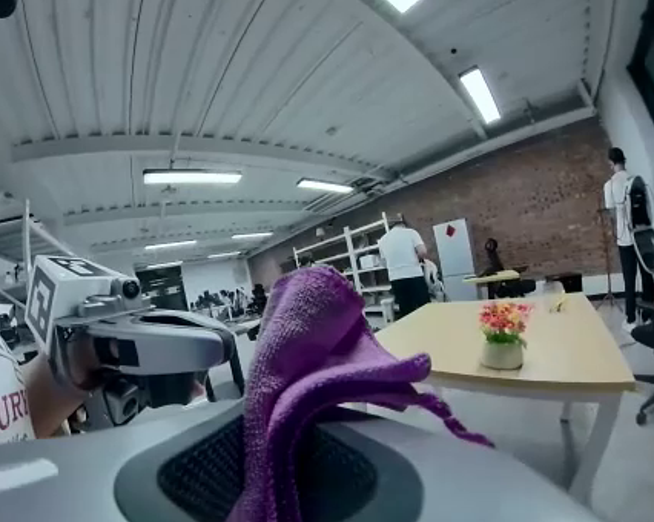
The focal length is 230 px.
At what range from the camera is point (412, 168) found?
4.898 metres

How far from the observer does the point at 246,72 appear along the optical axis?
5.656 feet

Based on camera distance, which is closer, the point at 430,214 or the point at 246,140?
the point at 246,140

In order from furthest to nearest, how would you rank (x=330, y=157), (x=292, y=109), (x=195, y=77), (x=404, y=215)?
(x=404, y=215)
(x=330, y=157)
(x=292, y=109)
(x=195, y=77)

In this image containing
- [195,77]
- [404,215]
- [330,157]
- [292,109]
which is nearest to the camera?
[195,77]

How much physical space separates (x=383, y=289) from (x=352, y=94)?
3801 millimetres

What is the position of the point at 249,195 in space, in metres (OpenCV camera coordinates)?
(-1.554, -1.382, 4.558)

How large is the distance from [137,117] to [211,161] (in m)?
1.332

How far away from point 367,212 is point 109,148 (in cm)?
528.2

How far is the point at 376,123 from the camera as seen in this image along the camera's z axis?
3.170 m

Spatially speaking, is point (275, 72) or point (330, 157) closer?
point (275, 72)

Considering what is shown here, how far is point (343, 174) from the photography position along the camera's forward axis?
15.607ft

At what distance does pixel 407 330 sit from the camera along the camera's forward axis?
1292 millimetres

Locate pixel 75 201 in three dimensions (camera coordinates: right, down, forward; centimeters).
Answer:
(-370.8, -106.7, 223.4)

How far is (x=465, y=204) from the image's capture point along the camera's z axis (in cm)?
431.0

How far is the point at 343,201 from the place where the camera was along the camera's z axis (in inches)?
219.11

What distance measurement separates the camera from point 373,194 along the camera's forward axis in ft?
17.796

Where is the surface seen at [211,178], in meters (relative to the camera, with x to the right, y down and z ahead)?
(-1.433, -1.095, 2.668)

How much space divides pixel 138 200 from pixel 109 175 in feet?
3.371

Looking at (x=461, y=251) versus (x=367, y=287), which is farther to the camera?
(x=367, y=287)

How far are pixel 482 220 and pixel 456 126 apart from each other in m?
1.687

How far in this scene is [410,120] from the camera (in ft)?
10.627

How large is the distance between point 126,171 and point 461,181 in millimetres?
5561
